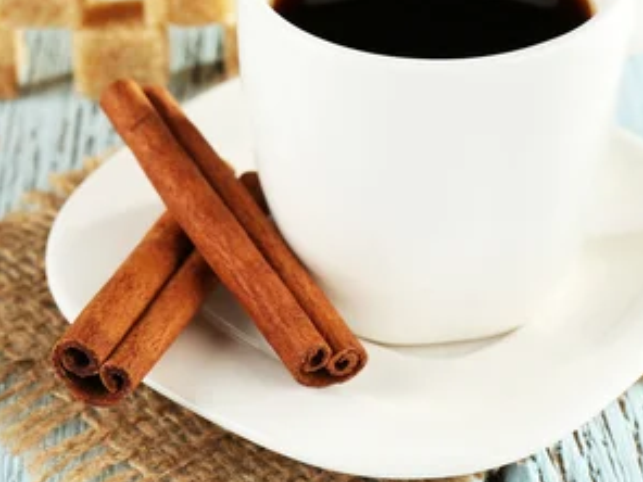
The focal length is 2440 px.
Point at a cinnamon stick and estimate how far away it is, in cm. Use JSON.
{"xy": [218, 235], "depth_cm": 47.8}
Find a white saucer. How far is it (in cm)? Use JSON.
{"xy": [405, 383], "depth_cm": 46.6}
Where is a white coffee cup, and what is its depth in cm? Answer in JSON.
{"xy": [474, 131], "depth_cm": 44.3}
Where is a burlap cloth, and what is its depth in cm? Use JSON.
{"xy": [133, 439], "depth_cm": 47.1}
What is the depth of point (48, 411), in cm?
48.0
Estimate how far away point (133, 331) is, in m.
0.462
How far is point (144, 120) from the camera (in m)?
0.500
